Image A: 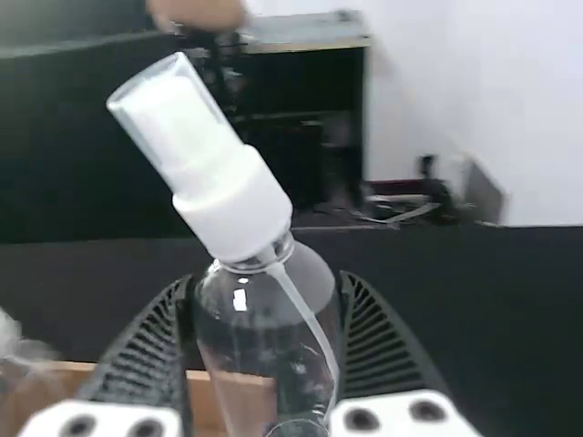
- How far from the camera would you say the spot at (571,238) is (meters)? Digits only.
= 0.363
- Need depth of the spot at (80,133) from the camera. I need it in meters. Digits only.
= 0.676
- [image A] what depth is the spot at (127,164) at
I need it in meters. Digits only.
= 0.718
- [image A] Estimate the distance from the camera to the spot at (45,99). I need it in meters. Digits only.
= 0.638
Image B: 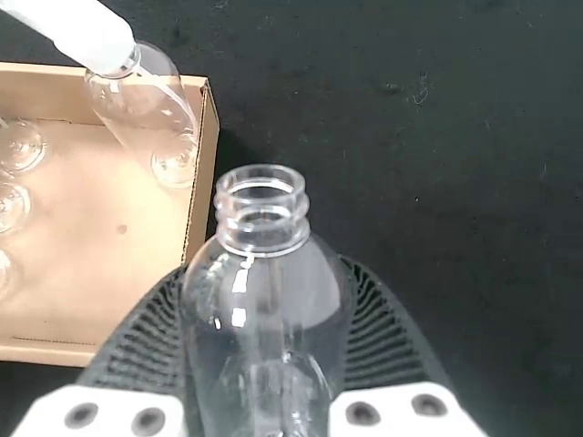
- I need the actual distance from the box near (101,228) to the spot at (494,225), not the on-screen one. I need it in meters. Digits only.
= 0.238
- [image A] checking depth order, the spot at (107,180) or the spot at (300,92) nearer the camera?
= spot at (107,180)
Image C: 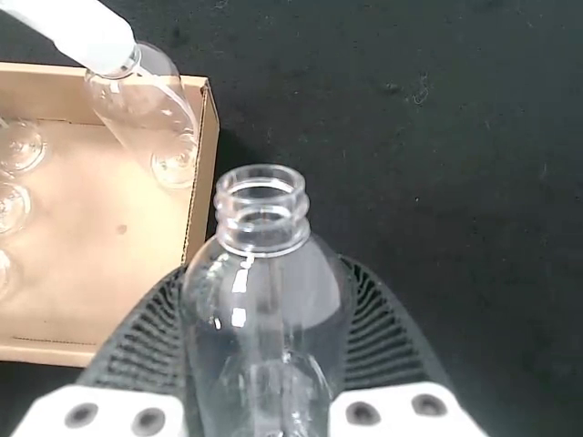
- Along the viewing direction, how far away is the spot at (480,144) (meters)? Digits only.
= 0.266
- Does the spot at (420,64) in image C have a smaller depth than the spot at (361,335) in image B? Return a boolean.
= false
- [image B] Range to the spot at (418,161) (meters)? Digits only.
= 0.263
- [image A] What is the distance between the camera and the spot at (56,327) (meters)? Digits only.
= 0.333
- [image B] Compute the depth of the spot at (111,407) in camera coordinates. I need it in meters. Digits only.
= 0.076
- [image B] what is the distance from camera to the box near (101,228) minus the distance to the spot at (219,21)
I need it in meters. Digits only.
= -0.046
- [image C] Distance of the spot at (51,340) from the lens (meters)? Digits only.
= 0.235
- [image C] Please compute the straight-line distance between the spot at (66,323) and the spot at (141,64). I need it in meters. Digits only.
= 0.155
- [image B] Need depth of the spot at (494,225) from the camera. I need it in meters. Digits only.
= 0.249
